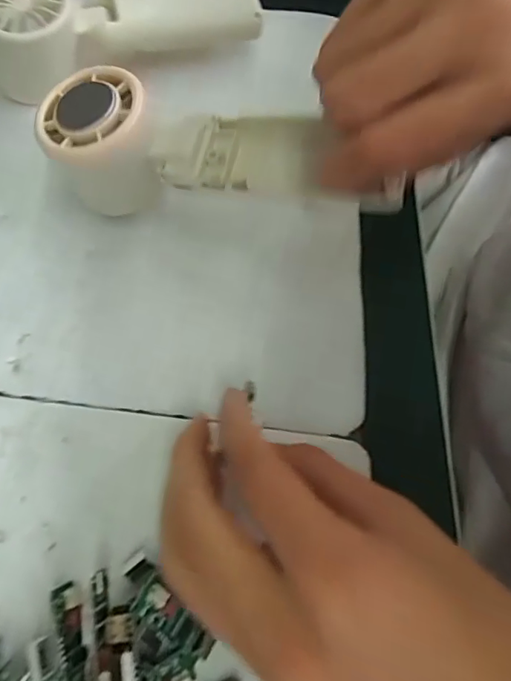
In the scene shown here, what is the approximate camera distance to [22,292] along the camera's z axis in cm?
24.2

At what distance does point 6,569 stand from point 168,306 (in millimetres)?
137

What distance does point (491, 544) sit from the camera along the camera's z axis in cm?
34.0

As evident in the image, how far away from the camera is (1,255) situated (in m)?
0.242

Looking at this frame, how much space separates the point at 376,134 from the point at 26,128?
20.3 cm

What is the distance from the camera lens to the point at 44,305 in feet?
0.794

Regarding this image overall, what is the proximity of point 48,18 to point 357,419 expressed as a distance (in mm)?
260

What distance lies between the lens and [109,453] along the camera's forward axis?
0.234 meters

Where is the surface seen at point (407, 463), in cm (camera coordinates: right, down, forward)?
(8.2, 6.6, 33.3)

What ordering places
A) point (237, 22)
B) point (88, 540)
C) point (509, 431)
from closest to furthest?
1. point (88, 540)
2. point (237, 22)
3. point (509, 431)

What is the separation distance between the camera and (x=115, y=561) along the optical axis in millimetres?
221

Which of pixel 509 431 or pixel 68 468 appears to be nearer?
pixel 68 468

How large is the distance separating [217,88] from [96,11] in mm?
89

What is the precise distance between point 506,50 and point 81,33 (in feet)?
0.698

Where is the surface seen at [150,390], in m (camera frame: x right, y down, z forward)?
(-0.054, 0.023, 0.248)

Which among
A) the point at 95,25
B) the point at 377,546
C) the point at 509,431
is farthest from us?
the point at 509,431

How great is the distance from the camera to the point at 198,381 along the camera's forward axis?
25.4 cm

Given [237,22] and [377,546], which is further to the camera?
[237,22]

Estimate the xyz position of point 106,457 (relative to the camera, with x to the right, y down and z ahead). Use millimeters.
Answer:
(-71, 52, 233)

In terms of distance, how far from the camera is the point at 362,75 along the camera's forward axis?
0.166 metres

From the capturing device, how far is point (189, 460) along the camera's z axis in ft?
0.656

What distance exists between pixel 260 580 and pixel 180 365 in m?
0.113

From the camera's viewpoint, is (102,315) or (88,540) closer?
(88,540)
